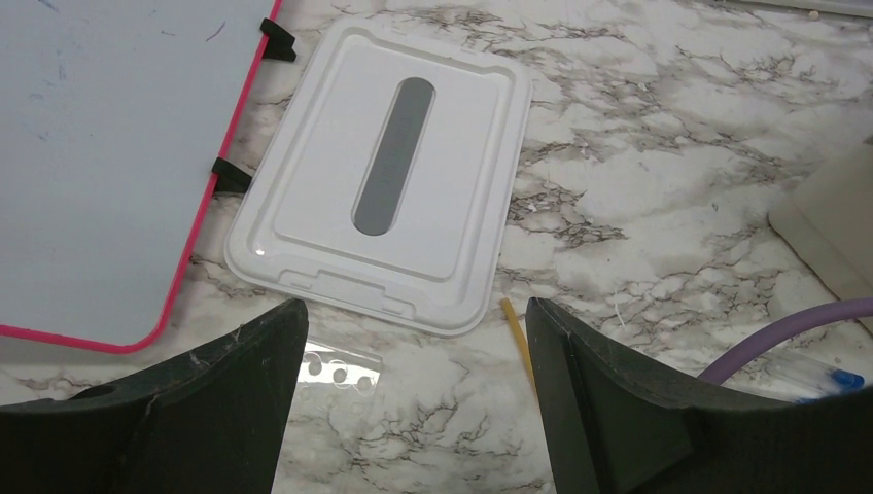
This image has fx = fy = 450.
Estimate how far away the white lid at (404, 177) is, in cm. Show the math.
Physical size ≈ 21.2 cm
Edge pixels: (271, 142), (508, 206)
Apparent size = √((508 − 271)² + (206 − 142)²) = 245 px
Distance = focal length × physical size ÷ apparent size = 450 × 21.2 ÷ 245 = 38.9 cm
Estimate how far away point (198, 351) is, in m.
0.10
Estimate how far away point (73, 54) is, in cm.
29.0
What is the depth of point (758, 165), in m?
0.46
